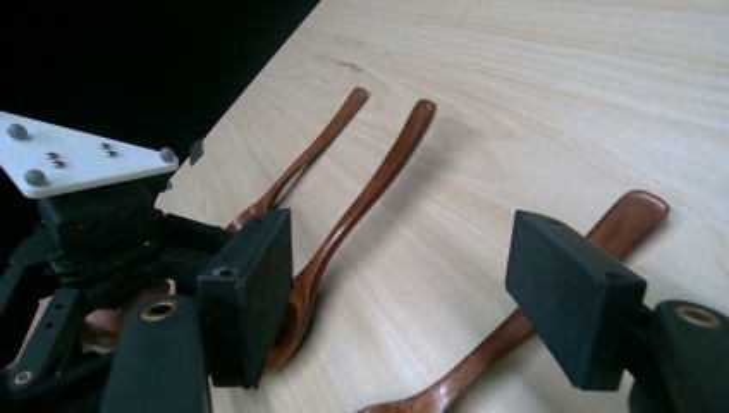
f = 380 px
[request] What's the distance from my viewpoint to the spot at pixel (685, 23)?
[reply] 16.4 centimetres
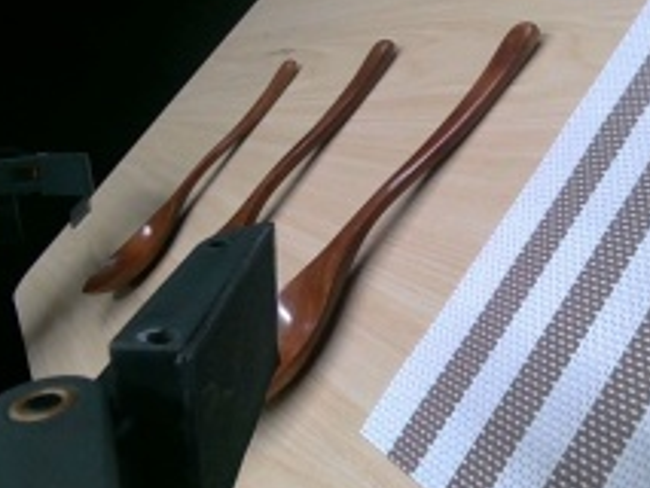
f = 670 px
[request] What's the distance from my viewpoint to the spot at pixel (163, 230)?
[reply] 38.8 centimetres
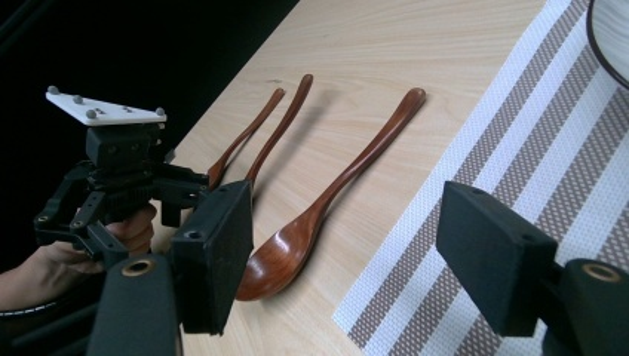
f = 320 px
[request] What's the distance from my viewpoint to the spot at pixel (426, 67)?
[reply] 24.3 centimetres
